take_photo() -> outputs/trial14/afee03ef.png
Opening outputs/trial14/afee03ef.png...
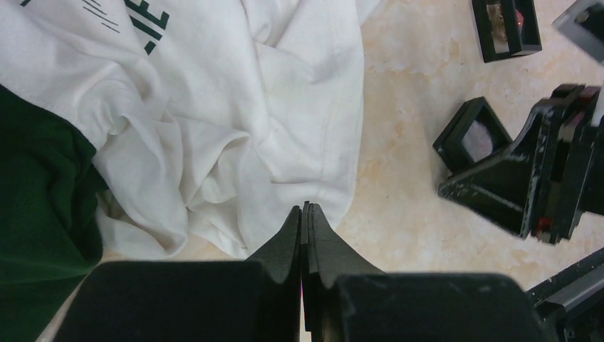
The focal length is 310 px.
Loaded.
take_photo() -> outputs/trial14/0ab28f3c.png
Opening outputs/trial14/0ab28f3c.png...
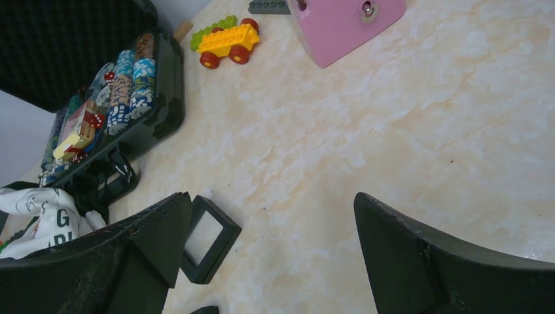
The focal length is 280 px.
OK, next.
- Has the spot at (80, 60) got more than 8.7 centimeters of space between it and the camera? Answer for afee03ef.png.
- Yes
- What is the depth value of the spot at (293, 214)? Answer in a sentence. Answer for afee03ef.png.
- The spot at (293, 214) sits 12.9 centimeters from the camera.
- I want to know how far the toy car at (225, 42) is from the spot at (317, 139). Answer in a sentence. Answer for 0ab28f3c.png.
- A string stretched from the toy car at (225, 42) to the spot at (317, 139) would measure 22.2 centimeters.
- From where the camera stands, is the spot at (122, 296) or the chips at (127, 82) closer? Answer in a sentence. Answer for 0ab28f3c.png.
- Between the spot at (122, 296) and the chips at (127, 82), the lens is nearest to the spot at (122, 296).
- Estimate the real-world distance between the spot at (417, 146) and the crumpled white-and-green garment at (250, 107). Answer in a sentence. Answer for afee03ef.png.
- Going straight from the spot at (417, 146) to the crumpled white-and-green garment at (250, 107) covers 16.6 centimeters.
